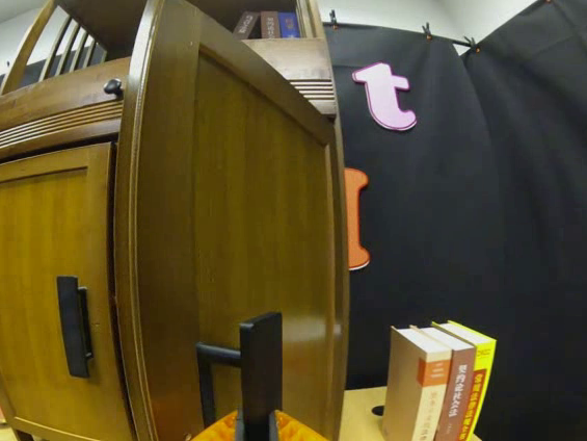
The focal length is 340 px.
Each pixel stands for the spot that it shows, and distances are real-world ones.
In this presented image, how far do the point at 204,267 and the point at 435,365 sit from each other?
0.432 metres

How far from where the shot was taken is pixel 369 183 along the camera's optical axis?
3.225ft

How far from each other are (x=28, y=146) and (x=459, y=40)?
5.124ft

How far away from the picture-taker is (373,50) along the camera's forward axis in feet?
3.503

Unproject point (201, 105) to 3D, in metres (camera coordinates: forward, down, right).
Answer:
(0.179, -0.077, -0.051)

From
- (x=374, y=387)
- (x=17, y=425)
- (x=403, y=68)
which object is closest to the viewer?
(x=17, y=425)

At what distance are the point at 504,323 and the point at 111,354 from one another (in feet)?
3.611

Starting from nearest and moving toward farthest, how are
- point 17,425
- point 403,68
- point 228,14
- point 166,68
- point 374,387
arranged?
point 166,68 → point 17,425 → point 228,14 → point 374,387 → point 403,68

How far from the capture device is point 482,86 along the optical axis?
3.429 ft

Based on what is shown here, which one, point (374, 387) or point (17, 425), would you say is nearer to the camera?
point (17, 425)

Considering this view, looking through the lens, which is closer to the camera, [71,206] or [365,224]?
[71,206]

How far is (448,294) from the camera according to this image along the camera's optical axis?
3.060ft

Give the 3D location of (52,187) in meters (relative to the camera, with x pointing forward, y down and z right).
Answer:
(0.373, -0.063, -0.331)

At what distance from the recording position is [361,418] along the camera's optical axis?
68.2 cm

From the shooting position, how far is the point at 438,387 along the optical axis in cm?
42.5

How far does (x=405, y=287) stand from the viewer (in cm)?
94.2

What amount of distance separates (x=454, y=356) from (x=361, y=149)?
2.438ft

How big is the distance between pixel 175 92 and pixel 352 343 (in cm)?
94.0

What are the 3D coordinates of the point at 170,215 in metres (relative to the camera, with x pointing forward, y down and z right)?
(0.153, -0.003, -0.059)

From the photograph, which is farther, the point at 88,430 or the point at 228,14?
the point at 228,14

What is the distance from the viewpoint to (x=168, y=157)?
155 mm

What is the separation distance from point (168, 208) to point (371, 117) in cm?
99.1

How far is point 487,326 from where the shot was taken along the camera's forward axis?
90.2 centimetres
